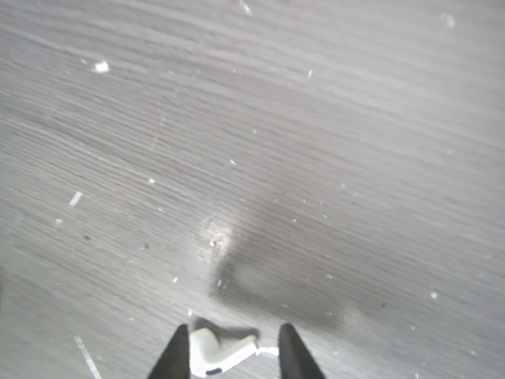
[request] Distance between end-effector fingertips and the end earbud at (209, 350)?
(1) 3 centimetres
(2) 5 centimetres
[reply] 1
